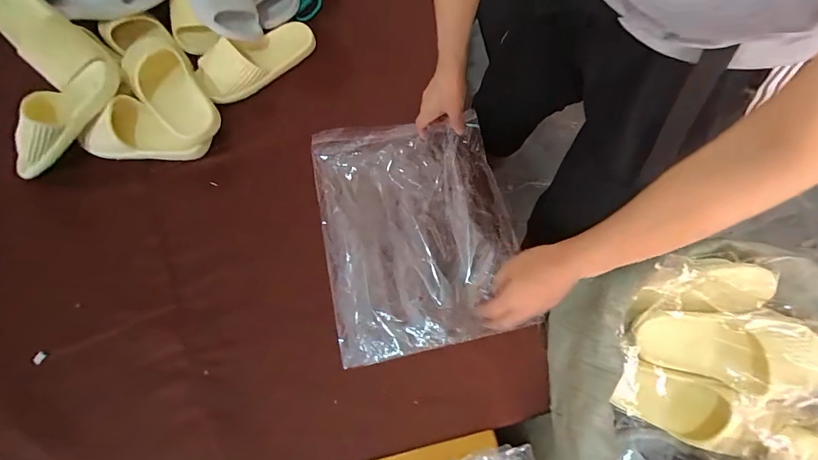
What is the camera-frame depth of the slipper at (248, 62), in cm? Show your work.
Edge pixels: (205, 94), (307, 25)
True size across the line of sight: about 23.5 cm
Apparent size = sqrt((307 - 205)^2 + (94 - 25)^2) = 123 px
Focal length: about 410 px
Distance from the camera = focal length * true size / apparent size = 410 * 23.5 / 123 = 78.3 cm
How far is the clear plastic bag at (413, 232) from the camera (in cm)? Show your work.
Edge pixels: (410, 124), (410, 354)
True size across the line of sight: about 37.5 cm
Apparent size = 354 - 124 = 230 px
Distance from the camera = focal length * true size / apparent size = 410 * 37.5 / 230 = 66.8 cm
